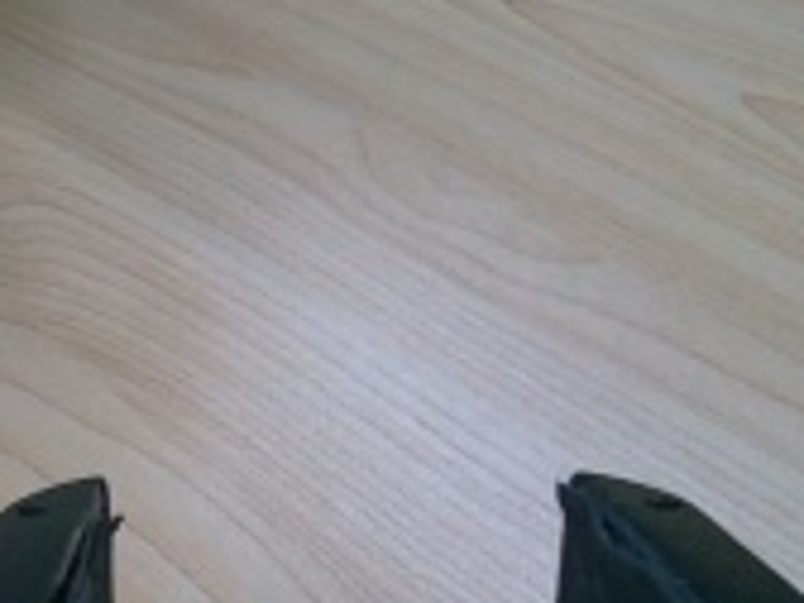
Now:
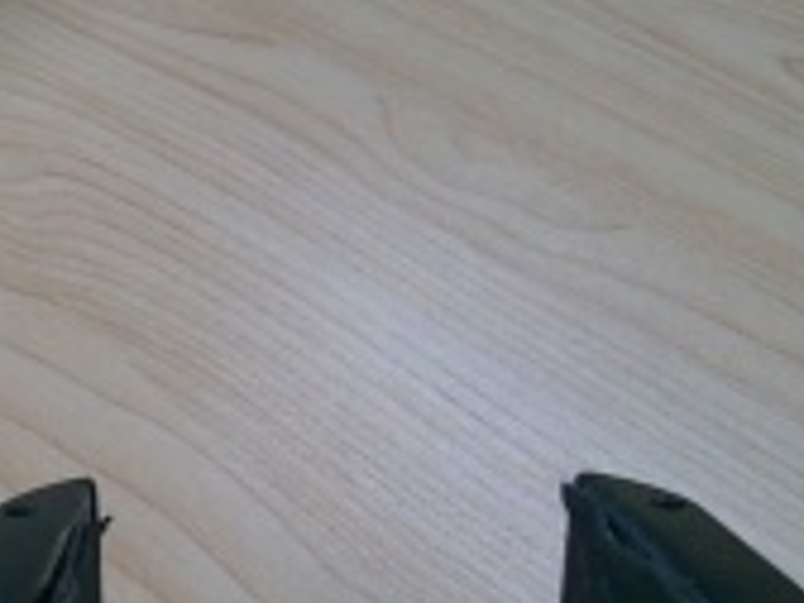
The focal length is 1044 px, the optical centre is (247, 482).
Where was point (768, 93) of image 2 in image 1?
[732, 130]
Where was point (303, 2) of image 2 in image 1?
[280, 35]
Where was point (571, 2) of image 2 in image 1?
[542, 39]
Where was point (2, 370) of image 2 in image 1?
out of view
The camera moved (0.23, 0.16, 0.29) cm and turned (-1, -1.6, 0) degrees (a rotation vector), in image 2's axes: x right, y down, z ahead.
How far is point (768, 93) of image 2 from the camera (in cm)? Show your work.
Same point in image 1: (732, 130)
Lens distortion: small
Corrected for the turn = (732, 130) rotated by (1, 1.6, 0) degrees = (771, 105)
Parallax in y = 105 - 93 = 12 px
Pixels from centre = 105 - 482 = -377 px
Depth = (focal length * move down - pixels from centre * move ahead) / parallax = (1044 * 0.16 - (-377) * 0.29) / 12 = (167.04 - (-109.33)) / 12 = 276.37 / 12 = 23.0 cm
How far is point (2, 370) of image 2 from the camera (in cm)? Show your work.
Same point in image 1: out of view, so can't triangulate
Depth by eye ≈ 25.0 cm
